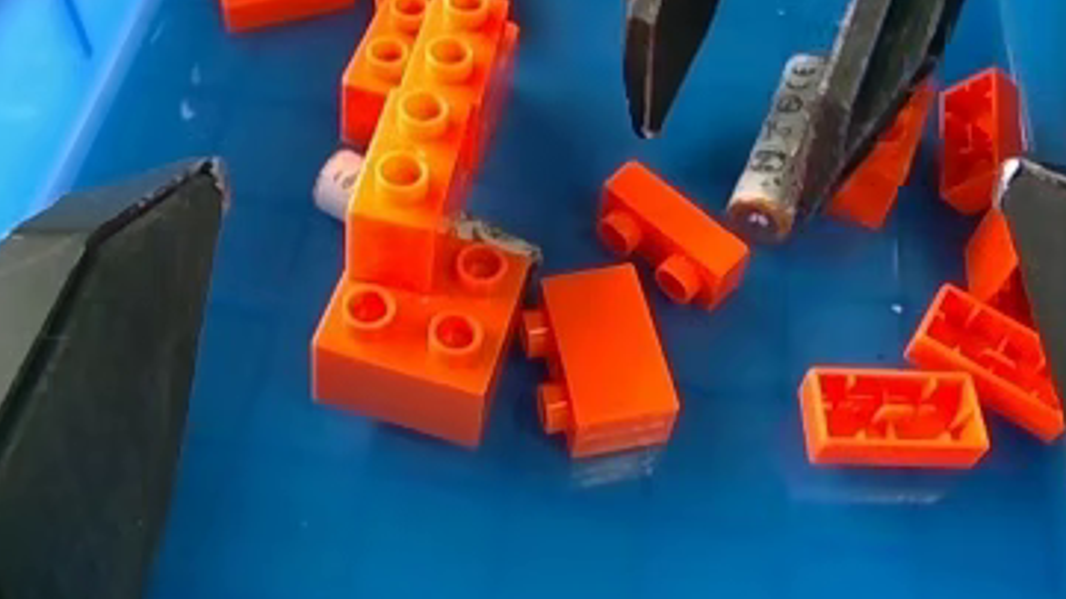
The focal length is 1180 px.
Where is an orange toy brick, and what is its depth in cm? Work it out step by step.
Position in the image: (609, 396)
Endpoints: (581, 274), (618, 450)
Size in pixels = sqrt((618 - 581)**2 + (450 - 274)**2) = 180 px
Physical size ~ 3.1 cm
Distance from the camera = focal length * physical size / size in pixels = 1180 * 3.1 / 180 = 20.3 cm
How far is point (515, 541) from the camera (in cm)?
19.5
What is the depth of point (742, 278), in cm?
22.9
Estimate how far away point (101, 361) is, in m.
0.074
